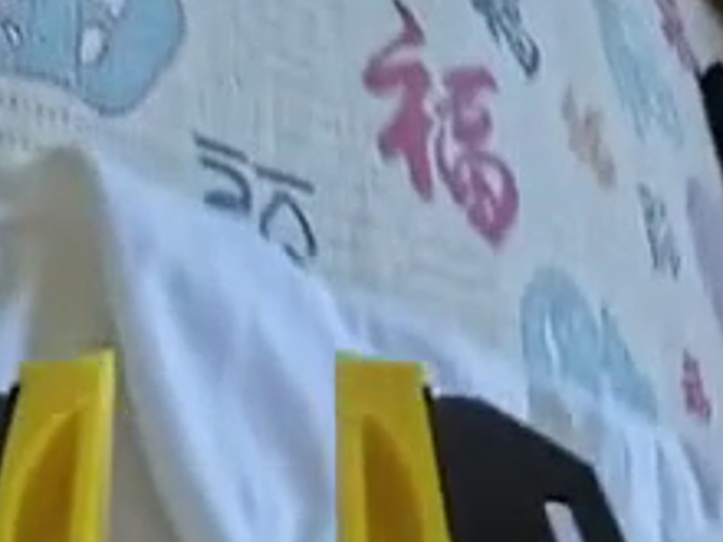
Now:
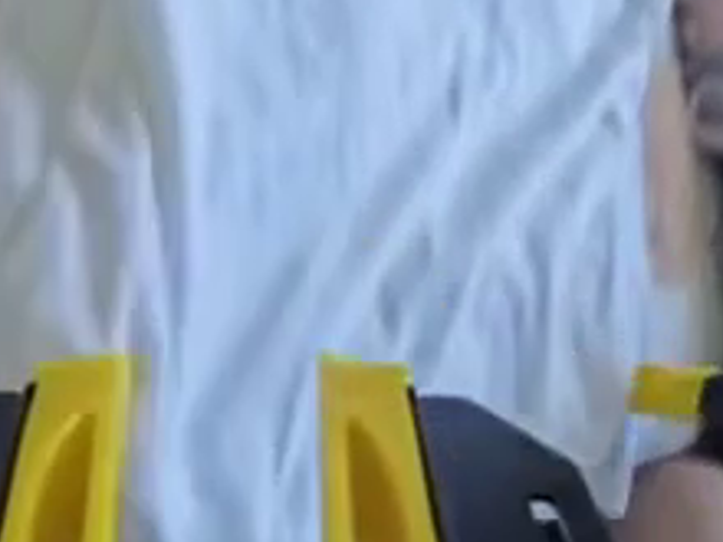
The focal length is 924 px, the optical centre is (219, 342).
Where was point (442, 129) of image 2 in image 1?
out of view
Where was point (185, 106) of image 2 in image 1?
out of view
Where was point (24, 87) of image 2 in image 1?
out of view
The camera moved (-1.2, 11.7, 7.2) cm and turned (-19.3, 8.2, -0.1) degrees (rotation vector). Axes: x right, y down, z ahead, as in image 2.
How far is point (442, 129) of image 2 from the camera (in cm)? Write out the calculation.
Same point in image 1: out of view, so can't triangulate
Depth ~ 33.1 cm
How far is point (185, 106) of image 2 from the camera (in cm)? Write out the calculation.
Same point in image 1: out of view, so can't triangulate
Depth ~ 22.7 cm
